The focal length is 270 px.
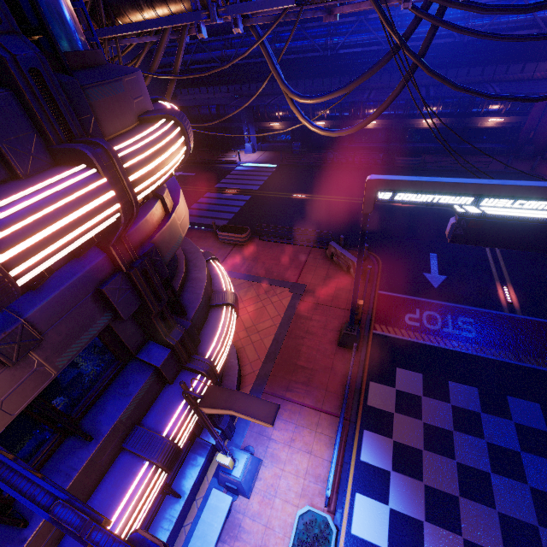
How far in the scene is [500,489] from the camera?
789 cm

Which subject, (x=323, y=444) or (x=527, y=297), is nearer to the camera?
(x=323, y=444)

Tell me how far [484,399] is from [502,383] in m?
1.11

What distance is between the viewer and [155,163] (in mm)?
3908

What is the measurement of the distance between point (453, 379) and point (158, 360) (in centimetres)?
1055

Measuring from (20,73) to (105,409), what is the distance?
201 inches

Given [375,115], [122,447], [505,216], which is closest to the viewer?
[122,447]

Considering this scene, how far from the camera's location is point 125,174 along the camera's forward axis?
3373 mm

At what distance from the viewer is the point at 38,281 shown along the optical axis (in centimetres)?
319

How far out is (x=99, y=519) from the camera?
208 centimetres

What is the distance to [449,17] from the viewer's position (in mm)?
20156

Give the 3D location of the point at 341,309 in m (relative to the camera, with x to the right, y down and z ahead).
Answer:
(3.28, 1.75, 13.20)

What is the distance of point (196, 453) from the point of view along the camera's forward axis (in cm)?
855

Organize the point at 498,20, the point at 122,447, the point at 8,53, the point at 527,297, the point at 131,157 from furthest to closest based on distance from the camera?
the point at 498,20
the point at 527,297
the point at 122,447
the point at 131,157
the point at 8,53

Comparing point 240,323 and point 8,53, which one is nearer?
point 8,53

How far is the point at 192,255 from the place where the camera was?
8.42 meters

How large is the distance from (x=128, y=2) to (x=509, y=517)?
17809 millimetres

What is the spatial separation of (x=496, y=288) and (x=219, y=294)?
13.7 m

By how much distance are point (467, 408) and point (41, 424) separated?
12.0m

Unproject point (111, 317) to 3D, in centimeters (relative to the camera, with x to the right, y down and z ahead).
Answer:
(-266, 72, 449)

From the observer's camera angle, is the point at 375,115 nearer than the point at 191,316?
No

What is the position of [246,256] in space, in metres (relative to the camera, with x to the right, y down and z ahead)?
(-1.69, -1.05, 17.16)

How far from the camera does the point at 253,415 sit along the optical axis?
402 centimetres
